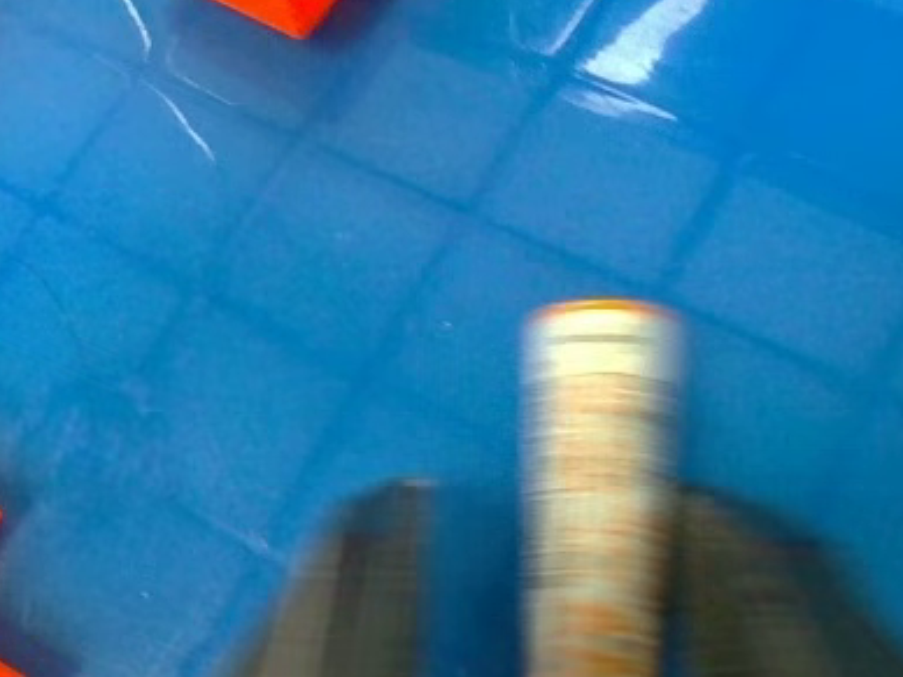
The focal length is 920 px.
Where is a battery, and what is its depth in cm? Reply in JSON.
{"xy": [599, 357], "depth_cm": 10.4}
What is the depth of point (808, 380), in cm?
10.4
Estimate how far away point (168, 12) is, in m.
0.134
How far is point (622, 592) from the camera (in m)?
0.095
